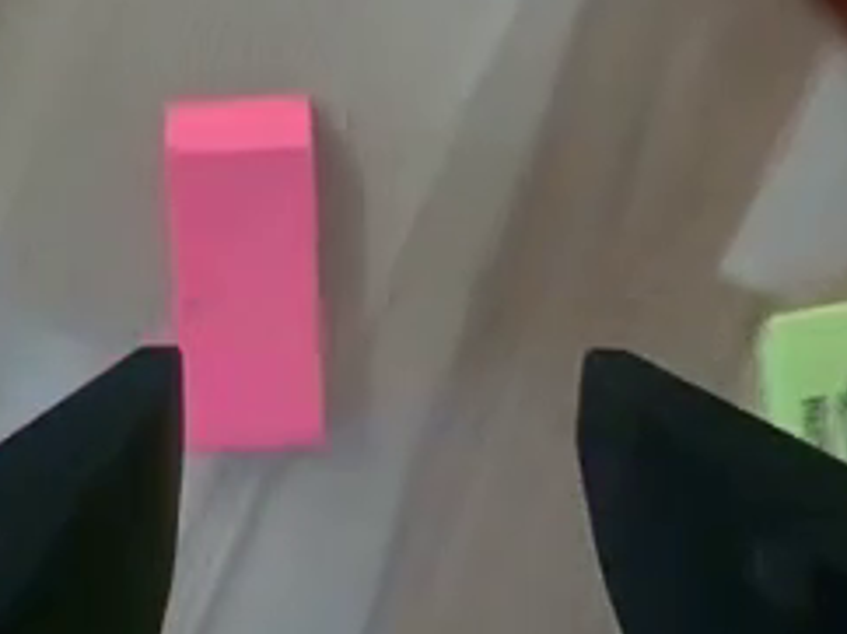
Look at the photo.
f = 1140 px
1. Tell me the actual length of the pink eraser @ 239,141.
I'd guess 5.0 centimetres.
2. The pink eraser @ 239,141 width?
Best guess: 2.0 centimetres.
